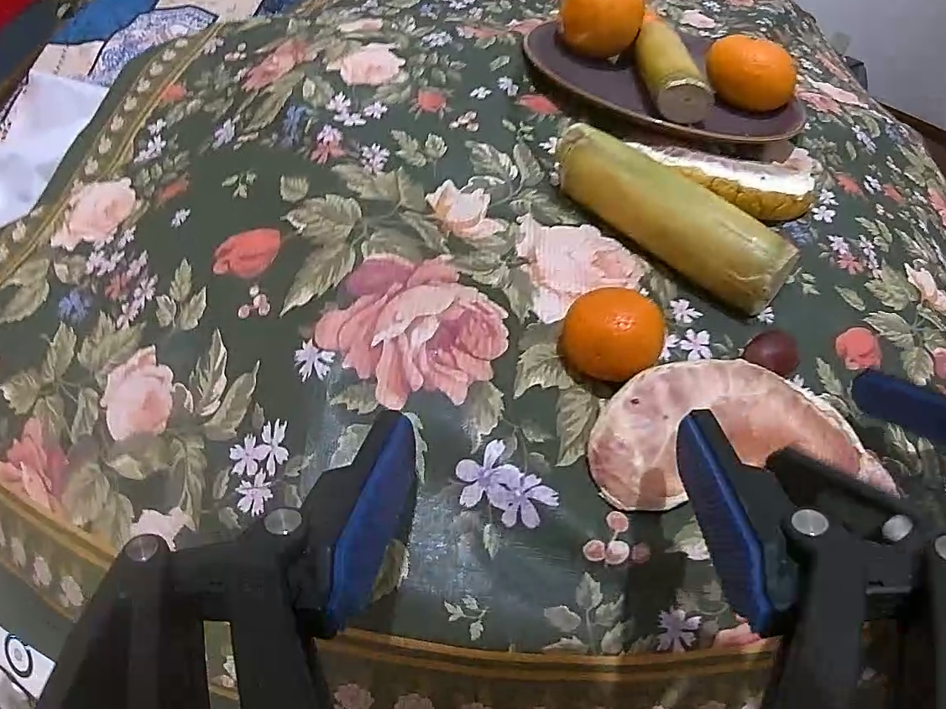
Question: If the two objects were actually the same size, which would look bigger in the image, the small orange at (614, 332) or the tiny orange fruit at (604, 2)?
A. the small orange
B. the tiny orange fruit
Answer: A

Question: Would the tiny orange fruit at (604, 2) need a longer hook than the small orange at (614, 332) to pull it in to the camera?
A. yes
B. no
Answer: A

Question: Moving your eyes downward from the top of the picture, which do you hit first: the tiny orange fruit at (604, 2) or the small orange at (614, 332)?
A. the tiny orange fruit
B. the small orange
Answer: A

